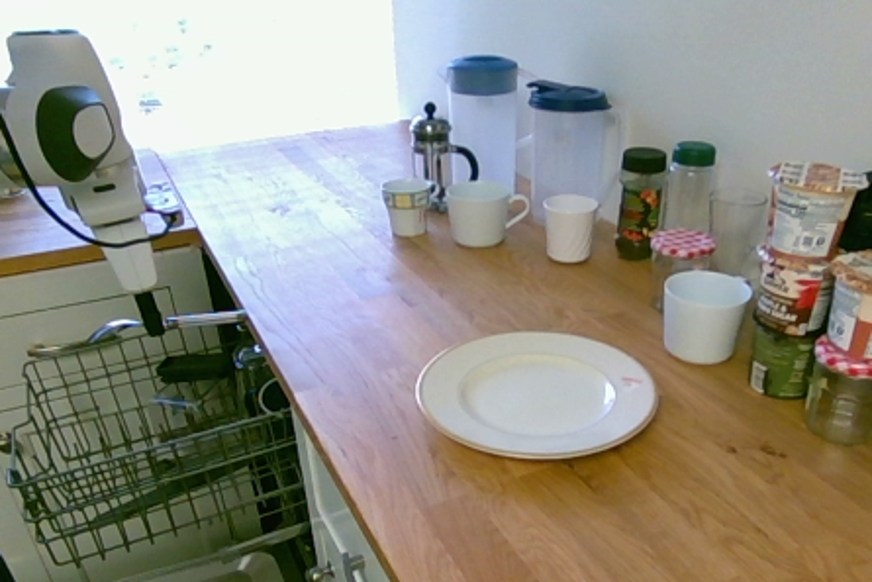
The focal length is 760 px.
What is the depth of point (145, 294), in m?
0.927
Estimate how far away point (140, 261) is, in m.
0.826
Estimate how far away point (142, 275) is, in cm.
83.3
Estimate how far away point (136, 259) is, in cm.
82.3
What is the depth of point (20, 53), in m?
0.728
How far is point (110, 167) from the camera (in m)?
0.818
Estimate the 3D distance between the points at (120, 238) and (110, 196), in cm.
4.3
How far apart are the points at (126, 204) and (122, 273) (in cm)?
7.3
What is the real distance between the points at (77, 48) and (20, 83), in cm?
8.1
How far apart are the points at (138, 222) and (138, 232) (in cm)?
1.1
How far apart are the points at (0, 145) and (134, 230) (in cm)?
14.3
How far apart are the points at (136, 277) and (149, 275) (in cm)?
1.4
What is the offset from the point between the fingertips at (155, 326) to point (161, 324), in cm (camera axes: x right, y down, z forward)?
1.1, -0.2, -0.8
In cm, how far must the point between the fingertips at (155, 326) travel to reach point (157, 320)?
1.8
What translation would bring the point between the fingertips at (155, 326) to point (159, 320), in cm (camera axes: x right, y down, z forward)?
1.1, -0.6, -1.3
